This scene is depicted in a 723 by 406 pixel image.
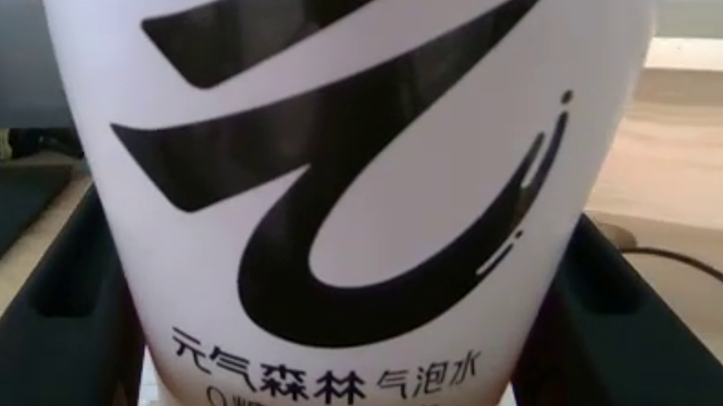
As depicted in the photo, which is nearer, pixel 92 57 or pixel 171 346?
pixel 92 57

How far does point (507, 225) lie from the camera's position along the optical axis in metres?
0.068

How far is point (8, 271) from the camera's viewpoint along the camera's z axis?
0.440 metres

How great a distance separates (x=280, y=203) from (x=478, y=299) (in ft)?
0.089

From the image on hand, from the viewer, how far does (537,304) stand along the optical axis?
0.276 feet

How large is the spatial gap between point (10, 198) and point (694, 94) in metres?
0.582

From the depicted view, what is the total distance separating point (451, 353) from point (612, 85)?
3.6cm

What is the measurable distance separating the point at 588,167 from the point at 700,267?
44.8cm

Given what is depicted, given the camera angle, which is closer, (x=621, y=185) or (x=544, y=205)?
(x=544, y=205)

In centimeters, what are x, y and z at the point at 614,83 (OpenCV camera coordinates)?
(2.5, -1.2, 6.4)

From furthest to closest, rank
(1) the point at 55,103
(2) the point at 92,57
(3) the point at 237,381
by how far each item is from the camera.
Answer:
1. (1) the point at 55,103
2. (3) the point at 237,381
3. (2) the point at 92,57

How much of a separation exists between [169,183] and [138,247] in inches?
0.56

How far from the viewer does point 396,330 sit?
0.233 ft

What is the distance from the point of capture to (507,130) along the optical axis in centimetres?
6.0

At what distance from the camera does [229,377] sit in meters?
0.077

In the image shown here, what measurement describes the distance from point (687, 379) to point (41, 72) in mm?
471

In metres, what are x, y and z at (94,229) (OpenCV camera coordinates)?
(-0.043, 0.004, 0.091)

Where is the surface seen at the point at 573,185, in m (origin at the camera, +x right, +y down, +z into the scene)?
(0.023, -0.002, 0.070)

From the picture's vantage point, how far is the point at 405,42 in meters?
0.052

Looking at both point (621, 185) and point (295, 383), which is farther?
point (621, 185)

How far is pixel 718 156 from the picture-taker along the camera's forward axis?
47.9 centimetres

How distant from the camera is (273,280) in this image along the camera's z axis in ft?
0.216

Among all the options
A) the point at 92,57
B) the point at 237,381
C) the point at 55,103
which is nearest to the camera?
the point at 92,57
